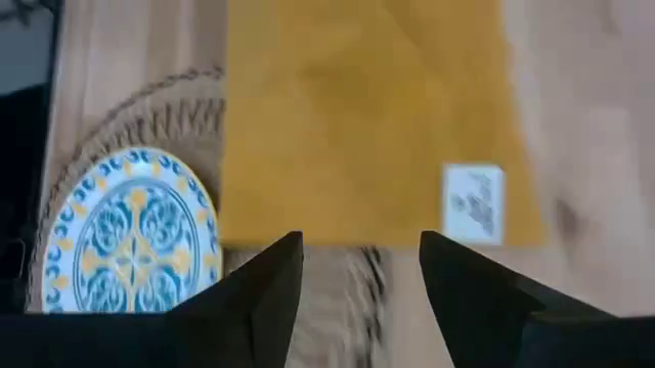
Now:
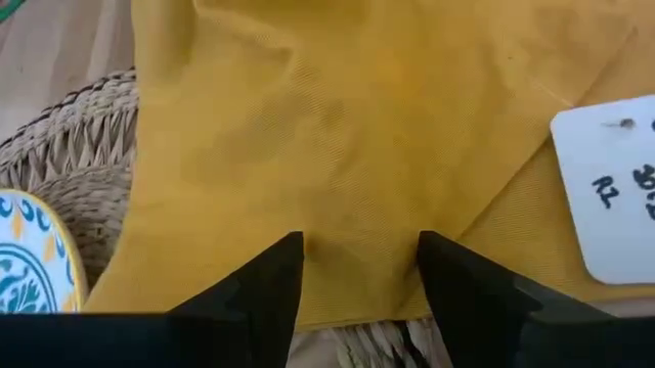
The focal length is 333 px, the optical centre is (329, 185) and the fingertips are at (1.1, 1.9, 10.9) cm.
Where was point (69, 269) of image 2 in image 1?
[200, 198]
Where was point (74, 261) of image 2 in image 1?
[203, 193]
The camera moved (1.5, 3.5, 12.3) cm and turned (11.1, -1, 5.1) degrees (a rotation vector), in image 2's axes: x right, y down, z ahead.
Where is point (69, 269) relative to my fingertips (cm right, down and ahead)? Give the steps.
Same point in image 1: (200, 198)
Lens distortion: small
Without the rotation = (200, 198) rotated by (-11.1, 1, -5.1) degrees = (207, 275)
Disparity in x = 207 - 69 = 138 px
Pixels from centre = 207 - 329 = -122 px
Depth = (focal length · move right - pixels from centre · move ahead) / disparity = (333 · 1.5 - (-122) · 12.3) / 138 = (499.5 - (-1500.6)) / 138 = 2000.1 / 138 = 14.5 cm
Right of the camera ≈ -11.5 cm
Down from the camera ≈ 3.7 cm
Offset = (right, down, depth) - fingertips = (-11.5, 3.7, 14.5) - (1.1, 1.9, 10.9) = (-12.6, 1.8, 3.6) cm
Between the fingers? no
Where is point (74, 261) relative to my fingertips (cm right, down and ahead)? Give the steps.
Same point in image 1: (203, 193)
Lens distortion: small
Without the rotation = (203, 193) rotated by (-11.1, 1, -5.1) degrees = (210, 270)
Disparity in x = 210 - 74 = 136 px
Pixels from centre = 210 - 329 = -119 px
Depth = (focal length · move right - pixels from centre · move ahead) / disparity = (333 · 1.5 - (-119) · 12.3) / 136 = (499.5 - (-1463.7)) / 136 = 1963.2 / 136 = 14.4 cm
Right of the camera ≈ -11.2 cm
Down from the camera ≈ 3.3 cm
Offset = (right, down, depth) - fingertips = (-11.2, 3.3, 14.4) - (1.1, 1.9, 10.9) = (-12.3, 1.4, 3.5) cm
Between the fingers? no
